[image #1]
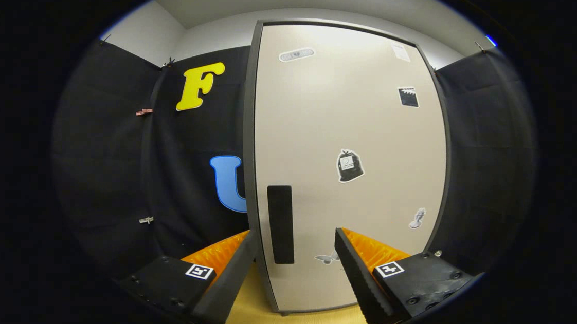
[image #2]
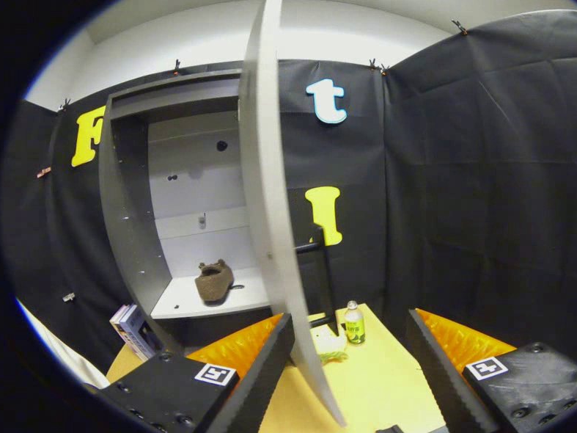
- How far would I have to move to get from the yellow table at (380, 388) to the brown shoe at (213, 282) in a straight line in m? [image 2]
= 0.542
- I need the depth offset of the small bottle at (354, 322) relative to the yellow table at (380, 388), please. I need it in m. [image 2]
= 0.189
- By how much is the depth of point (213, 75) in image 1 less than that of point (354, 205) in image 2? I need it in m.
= 0.387
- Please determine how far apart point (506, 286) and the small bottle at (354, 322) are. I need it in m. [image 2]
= 0.544
